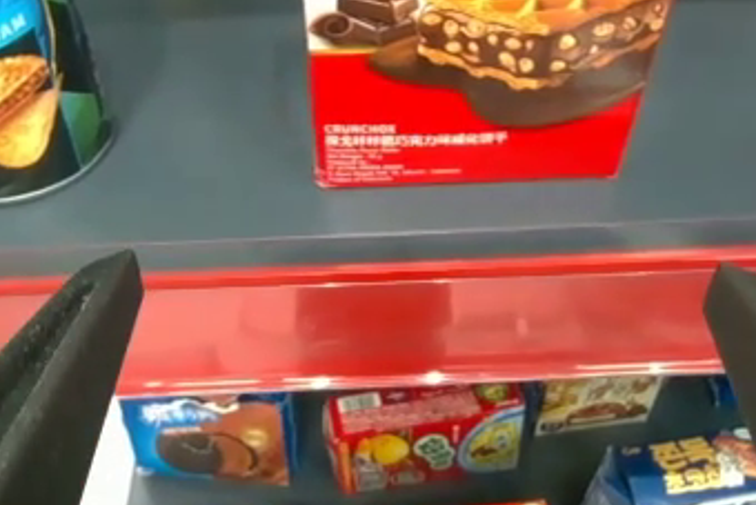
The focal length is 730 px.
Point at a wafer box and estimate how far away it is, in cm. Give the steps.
Location: (485, 18)
Endpoints: (310, 51), (654, 51)
Size in pixels = 654 - 310 = 344 px
Real size ≈ 9.1 cm
Distance from the camera = focal length · real size / size in pixels = 730 · 9.1 / 344 = 19.3 cm
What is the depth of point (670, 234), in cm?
21.3
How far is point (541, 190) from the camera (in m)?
0.224
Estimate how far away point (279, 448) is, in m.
0.546
